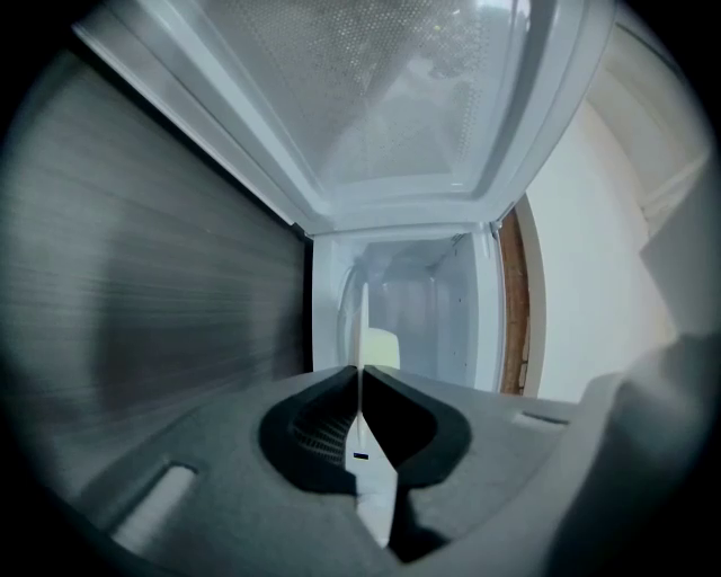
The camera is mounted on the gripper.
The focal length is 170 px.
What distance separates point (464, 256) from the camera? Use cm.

20.8 centimetres.

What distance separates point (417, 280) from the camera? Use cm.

45.8 centimetres.

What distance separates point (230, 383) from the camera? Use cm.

10.6 centimetres.

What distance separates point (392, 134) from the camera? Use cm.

9.0 centimetres.

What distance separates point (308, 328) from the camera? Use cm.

23.1 centimetres.

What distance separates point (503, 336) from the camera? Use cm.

16.3 centimetres.

